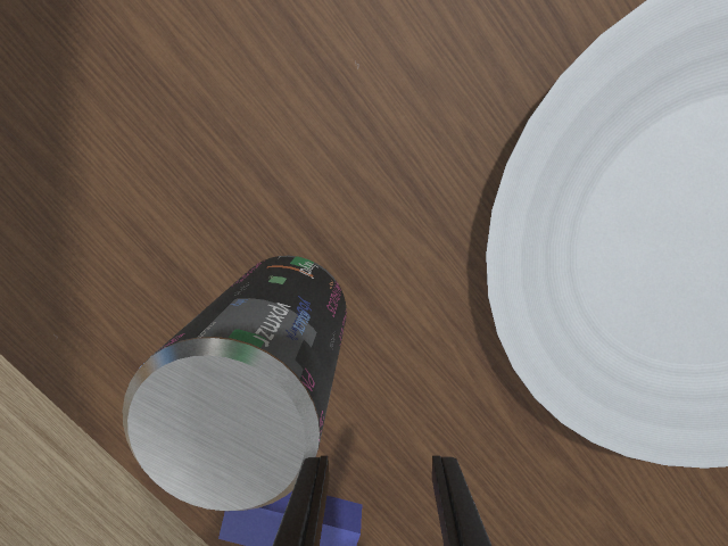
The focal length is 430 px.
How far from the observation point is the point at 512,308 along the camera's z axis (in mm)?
231

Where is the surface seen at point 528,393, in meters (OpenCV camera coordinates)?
(0.101, 0.074, 0.267)

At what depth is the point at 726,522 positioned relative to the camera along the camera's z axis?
0.286m

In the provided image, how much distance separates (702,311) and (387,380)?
18.3 centimetres

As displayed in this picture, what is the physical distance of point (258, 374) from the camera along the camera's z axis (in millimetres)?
134

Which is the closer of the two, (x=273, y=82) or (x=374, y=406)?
(x=273, y=82)

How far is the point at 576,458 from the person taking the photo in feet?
0.911

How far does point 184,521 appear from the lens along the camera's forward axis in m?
0.304

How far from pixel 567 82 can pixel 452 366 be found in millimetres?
163

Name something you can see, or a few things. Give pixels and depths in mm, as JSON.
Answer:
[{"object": "can", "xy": [240, 389], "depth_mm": 135}, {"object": "block", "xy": [270, 518], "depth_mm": 271}]

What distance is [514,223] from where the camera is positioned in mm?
220

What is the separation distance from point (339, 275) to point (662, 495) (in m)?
0.254

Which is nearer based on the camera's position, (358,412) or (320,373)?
(320,373)

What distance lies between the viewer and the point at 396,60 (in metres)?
0.220

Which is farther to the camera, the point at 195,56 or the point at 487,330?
the point at 487,330

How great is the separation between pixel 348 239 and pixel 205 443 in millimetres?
135

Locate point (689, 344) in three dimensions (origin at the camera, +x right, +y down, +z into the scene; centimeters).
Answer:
(18.7, 4.1, 25.0)

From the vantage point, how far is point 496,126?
0.744 ft
